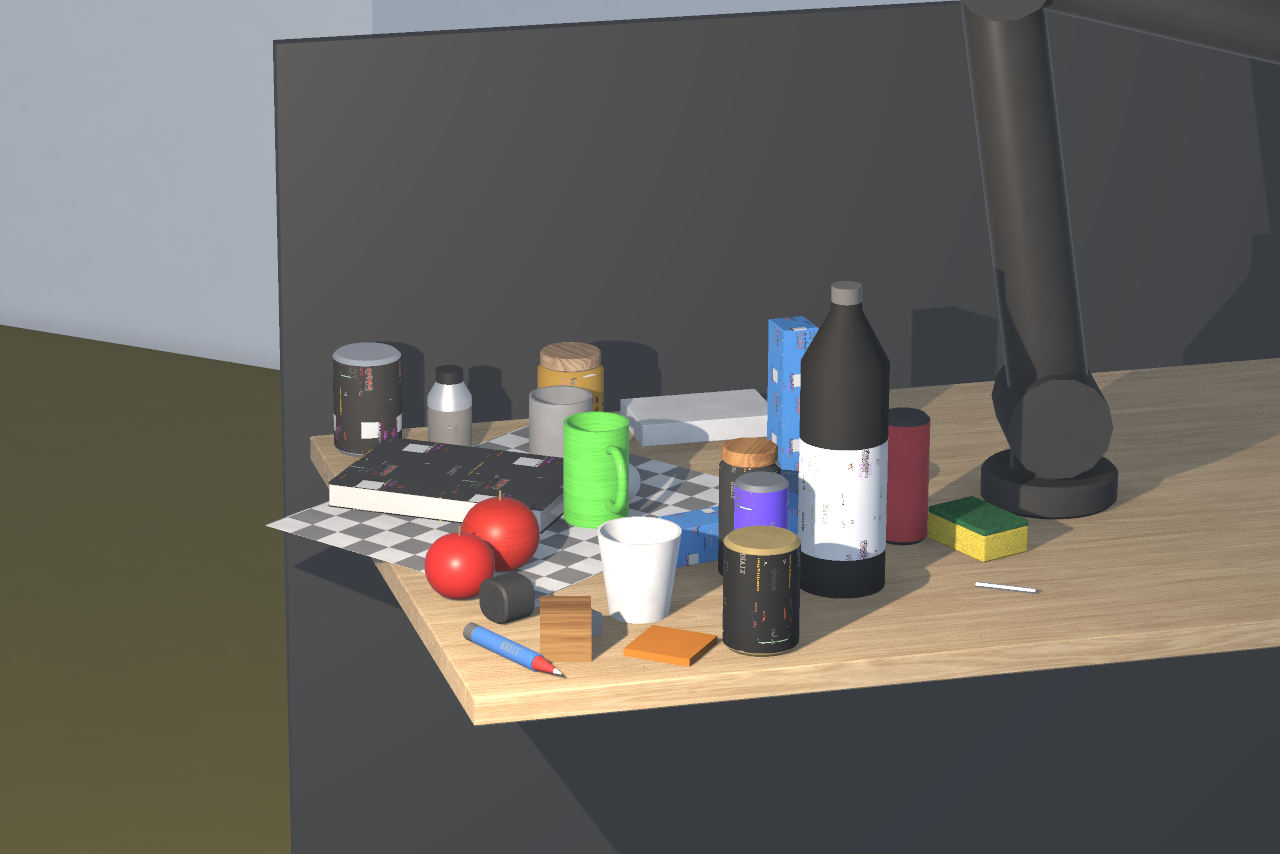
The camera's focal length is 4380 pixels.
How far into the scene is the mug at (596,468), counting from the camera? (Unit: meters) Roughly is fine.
4.5

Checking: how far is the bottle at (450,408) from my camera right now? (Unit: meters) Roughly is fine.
4.7

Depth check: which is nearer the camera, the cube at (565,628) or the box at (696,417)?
cube

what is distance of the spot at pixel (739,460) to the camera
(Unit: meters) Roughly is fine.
4.3

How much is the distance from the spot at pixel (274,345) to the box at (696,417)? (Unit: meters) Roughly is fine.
2.9

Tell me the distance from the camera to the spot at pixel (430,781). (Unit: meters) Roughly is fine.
5.1

